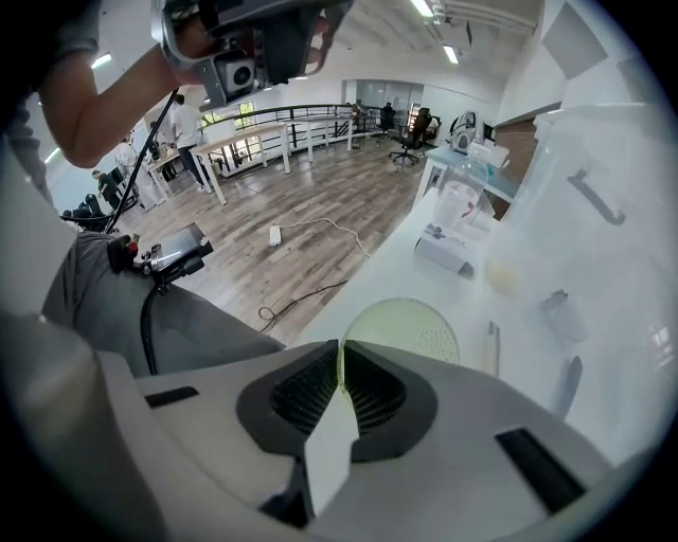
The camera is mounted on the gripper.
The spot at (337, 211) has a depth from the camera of 1.66 m.
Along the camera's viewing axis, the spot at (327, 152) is 3.06 m out.
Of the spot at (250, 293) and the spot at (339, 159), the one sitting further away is the spot at (339, 159).
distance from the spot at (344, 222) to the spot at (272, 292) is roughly 0.94 m
